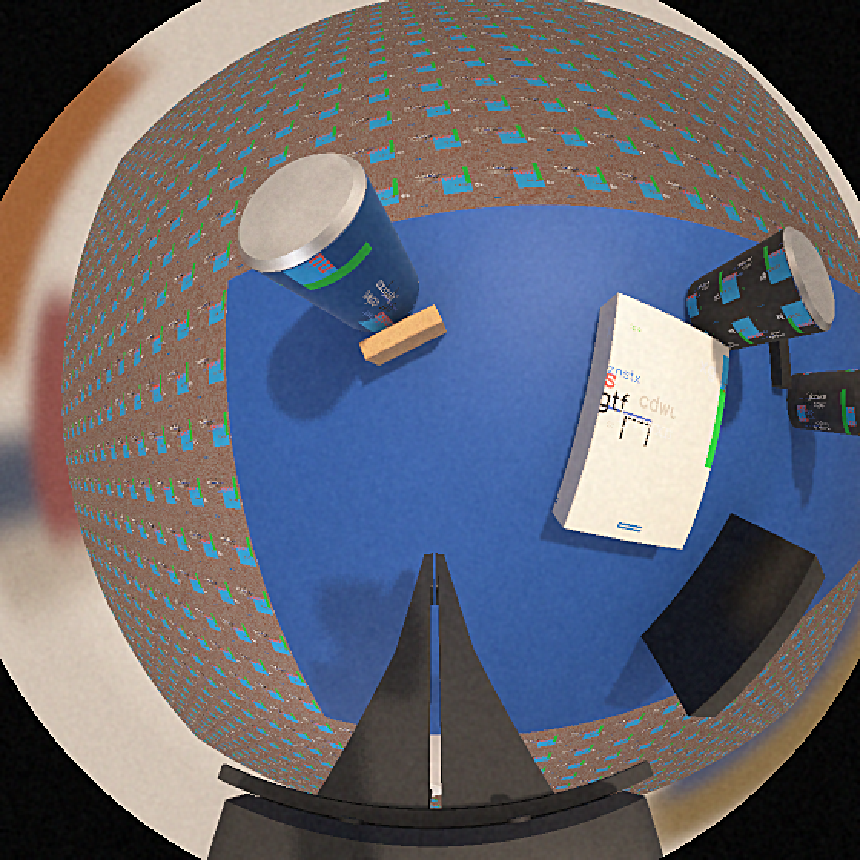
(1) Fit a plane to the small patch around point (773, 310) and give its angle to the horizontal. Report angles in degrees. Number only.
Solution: 90
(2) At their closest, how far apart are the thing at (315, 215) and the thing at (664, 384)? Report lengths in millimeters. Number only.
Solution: 133
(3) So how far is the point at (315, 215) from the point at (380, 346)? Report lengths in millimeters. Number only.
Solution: 99
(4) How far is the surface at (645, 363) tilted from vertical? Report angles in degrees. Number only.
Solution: 90
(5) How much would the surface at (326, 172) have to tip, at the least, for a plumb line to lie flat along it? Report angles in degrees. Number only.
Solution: 90
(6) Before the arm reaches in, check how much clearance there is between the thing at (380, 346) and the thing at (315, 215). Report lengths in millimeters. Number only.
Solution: 8
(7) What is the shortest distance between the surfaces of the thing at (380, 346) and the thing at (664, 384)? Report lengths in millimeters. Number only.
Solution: 106
